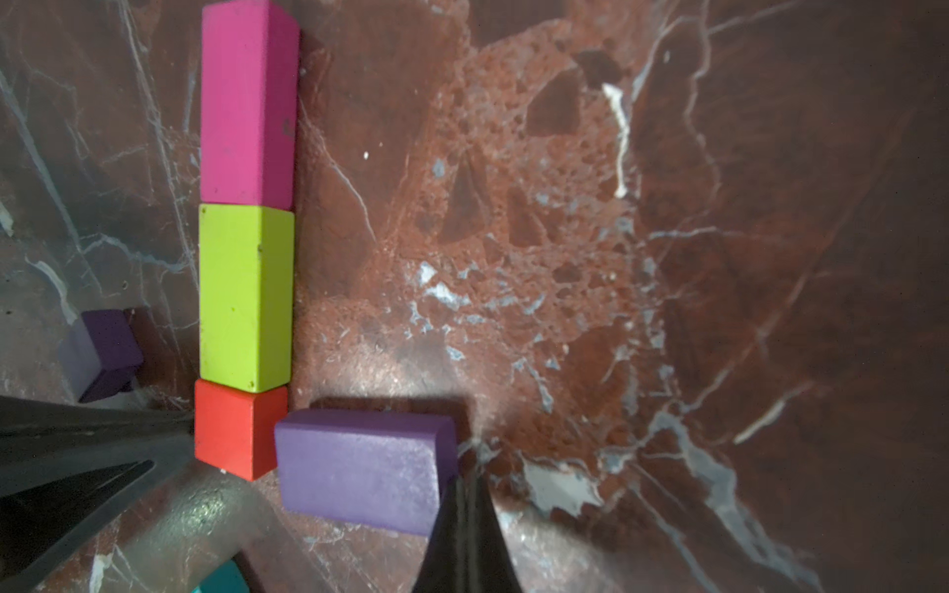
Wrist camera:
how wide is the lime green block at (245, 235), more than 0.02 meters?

yes

